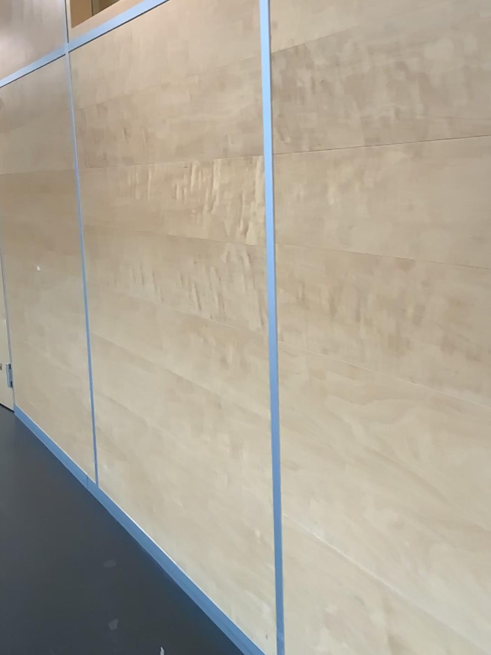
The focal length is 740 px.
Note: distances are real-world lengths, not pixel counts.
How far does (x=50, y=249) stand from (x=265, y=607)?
2.32 m

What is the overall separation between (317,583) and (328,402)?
20.4 inches

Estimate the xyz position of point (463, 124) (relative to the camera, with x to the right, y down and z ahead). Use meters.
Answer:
(0.40, -0.37, 1.33)

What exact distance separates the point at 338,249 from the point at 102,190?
5.45 feet

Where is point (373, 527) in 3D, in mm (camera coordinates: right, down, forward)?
(300, 468, 1730)

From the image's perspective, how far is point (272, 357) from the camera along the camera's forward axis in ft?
6.75

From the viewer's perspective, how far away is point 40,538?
3.19 m

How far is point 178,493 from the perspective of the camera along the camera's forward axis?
2756 millimetres

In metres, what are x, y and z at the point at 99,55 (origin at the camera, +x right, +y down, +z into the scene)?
(-0.60, -1.11, 2.99)

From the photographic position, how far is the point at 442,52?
1.35 meters

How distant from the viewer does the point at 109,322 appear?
127 inches

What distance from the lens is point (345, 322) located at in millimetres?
1729

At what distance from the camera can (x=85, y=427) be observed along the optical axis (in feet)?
12.2

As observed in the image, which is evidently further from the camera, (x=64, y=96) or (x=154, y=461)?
(x=64, y=96)

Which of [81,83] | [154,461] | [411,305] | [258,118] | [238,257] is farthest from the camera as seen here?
[81,83]

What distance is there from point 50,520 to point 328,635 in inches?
69.3

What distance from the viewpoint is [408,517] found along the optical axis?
1.61 m

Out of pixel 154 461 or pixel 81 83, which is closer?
pixel 154 461

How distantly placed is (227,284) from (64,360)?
1940 millimetres

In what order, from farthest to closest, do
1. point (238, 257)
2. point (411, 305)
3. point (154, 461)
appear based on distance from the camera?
1. point (154, 461)
2. point (238, 257)
3. point (411, 305)

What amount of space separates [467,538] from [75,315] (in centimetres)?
259

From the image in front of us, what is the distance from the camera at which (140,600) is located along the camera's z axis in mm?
2676
